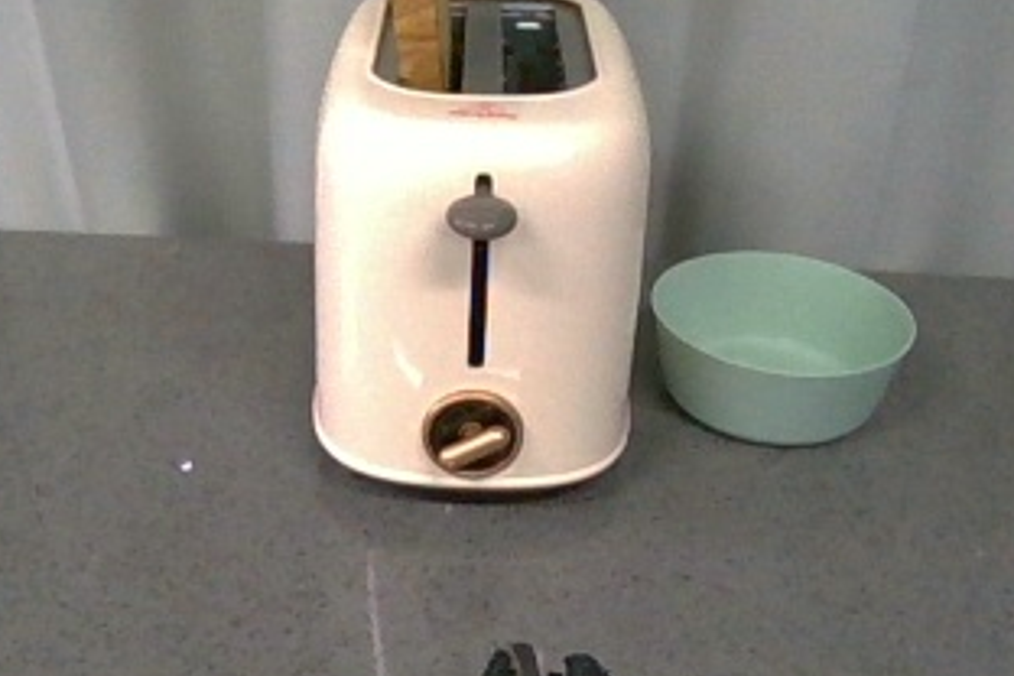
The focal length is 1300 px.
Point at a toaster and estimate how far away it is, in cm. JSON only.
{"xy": [479, 203], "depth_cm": 44.4}
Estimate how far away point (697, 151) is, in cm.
73.4
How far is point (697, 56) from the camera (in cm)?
70.5
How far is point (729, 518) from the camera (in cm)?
53.8
